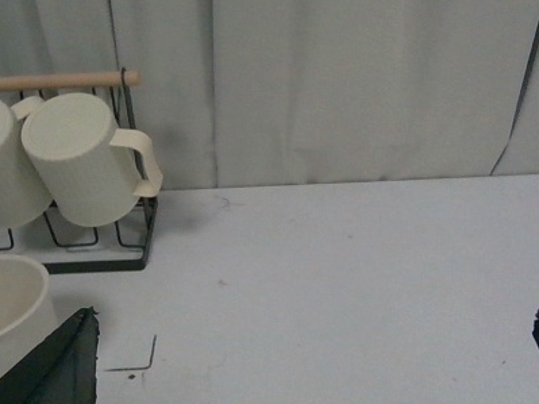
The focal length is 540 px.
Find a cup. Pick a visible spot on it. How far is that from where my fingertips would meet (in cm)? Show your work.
Where the fingertips would meet: pixel (294, 311), depth ≈ 10.0 cm
Cup: pixel (79, 150), depth ≈ 42.5 cm
Ahead = object depth - fingertip depth = 42.5 - 10.0 = 32.5 cm
Right of the fingertips ≈ -14.5 cm
Down from the fingertips ≈ -5.4 cm
Distance = √(ahead² + right² + down²) = √(32.5² + (-14.5)² + (-5.4)²) = 36.0 cm
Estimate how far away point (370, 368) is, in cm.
41.8
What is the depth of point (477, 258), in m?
0.53
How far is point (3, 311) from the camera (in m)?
0.42
